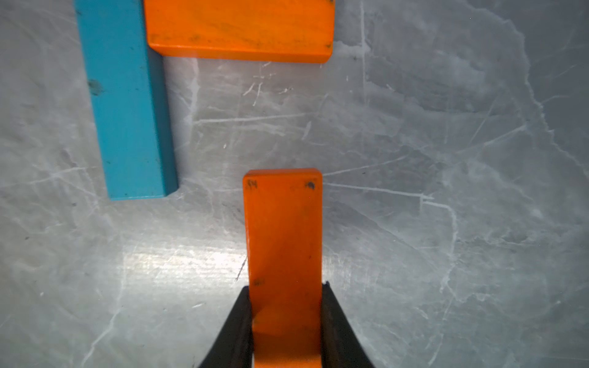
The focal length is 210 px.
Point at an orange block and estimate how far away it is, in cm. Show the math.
Location: (246, 29)
Edge pixels: (147, 31), (333, 31)
Span in pixels = 333 - 147 = 186 px
Physical span ~ 9.1 cm
Distance from the camera = focal length * physical span / span in pixels = 210 * 9.1 / 186 = 10.3 cm
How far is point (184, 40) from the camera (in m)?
0.101
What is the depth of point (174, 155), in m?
0.121
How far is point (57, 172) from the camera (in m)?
0.118
